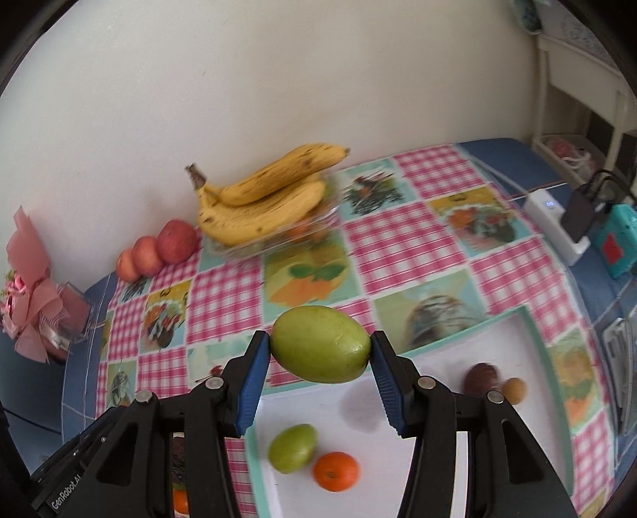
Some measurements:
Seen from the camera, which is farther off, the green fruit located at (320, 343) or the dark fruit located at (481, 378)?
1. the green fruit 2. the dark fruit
2.

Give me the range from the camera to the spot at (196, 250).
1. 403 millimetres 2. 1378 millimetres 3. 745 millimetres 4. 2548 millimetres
1.

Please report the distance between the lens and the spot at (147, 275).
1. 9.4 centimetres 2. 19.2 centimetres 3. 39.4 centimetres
3.

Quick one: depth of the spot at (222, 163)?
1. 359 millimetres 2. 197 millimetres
1.

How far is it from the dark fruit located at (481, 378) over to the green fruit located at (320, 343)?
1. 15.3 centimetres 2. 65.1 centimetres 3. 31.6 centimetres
1.

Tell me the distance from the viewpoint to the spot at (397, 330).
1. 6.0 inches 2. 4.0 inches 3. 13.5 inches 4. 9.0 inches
4.

